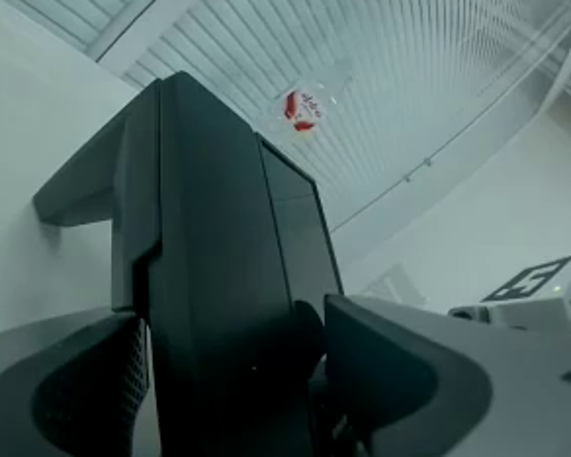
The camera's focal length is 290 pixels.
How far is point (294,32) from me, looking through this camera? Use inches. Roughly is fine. 14
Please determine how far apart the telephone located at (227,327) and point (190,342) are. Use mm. 17
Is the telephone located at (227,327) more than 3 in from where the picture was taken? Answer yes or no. Yes
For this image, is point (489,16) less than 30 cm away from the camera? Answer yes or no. No
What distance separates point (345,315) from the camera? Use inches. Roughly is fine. 4
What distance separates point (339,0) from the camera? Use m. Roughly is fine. 0.33
